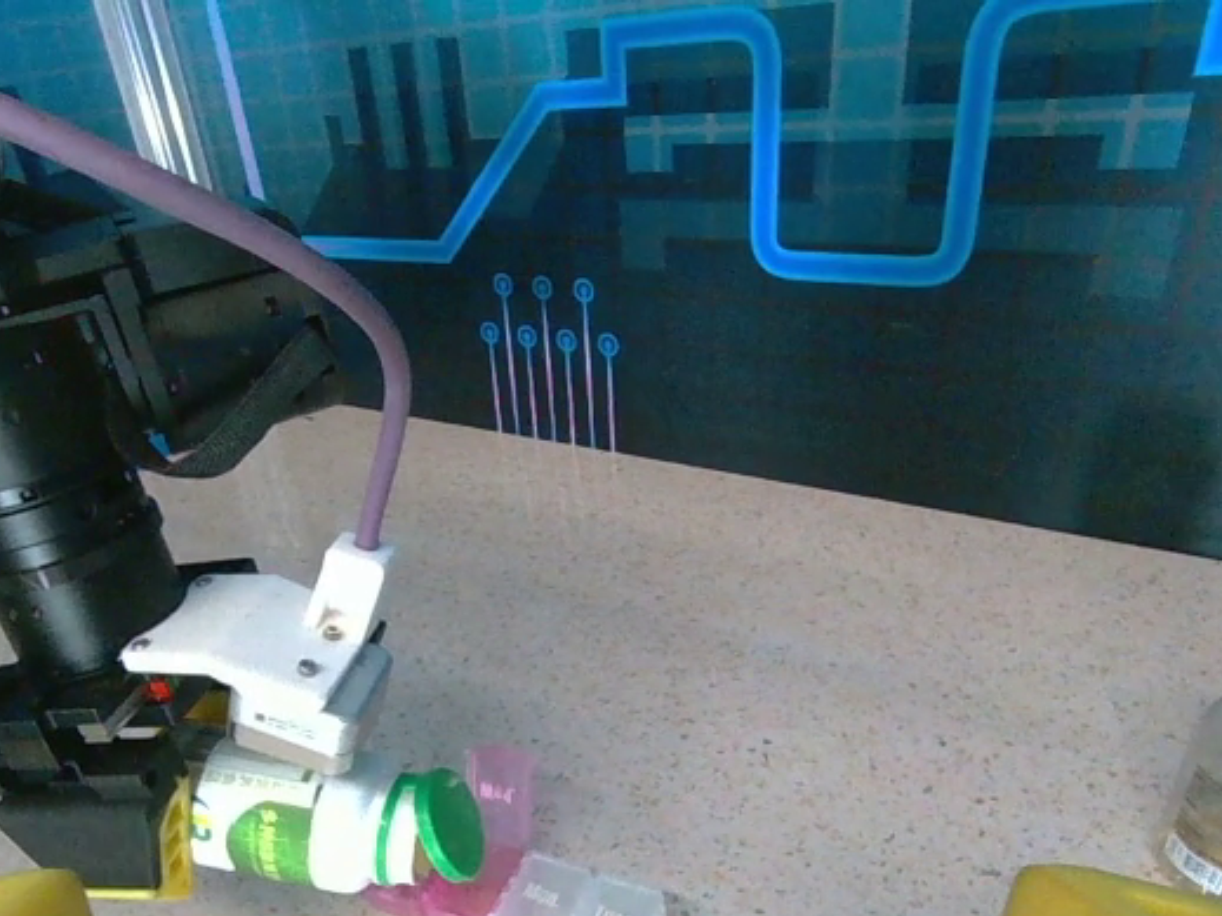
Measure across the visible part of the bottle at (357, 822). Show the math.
Physical size ≈ 9.9 cm
Edges: (193, 809), (482, 833)
Size in pixels = √((482 − 193)² + (833 − 809)²) = 290 px
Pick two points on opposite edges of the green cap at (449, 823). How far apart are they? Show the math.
Physical size ≈ 3.9 cm
Edges: (440, 768), (460, 882)
Size in pixels = √((460 − 440)² + (882 − 768)²) = 116 px
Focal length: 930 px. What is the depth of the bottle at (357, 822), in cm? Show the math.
Depth = focal length × physical size ÷ size in pixels = 930 × 9.9 ÷ 290 = 31.7 cm
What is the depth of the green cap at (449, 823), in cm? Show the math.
Depth = focal length × physical size ÷ size in pixels = 930 × 3.9 ÷ 116 = 31.3 cm
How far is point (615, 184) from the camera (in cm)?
62.0
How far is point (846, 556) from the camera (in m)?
0.560
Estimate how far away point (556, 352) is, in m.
0.712
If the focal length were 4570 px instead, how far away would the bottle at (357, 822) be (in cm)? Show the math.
Depth = focal length × physical size ÷ size in pixels = 4570 × 9.9 ÷ 290 = 156.0 cm
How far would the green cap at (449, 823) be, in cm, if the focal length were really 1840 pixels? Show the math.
Depth = focal length × physical size ÷ size in pixels = 1840 × 3.9 ÷ 116 = 61.9 cm
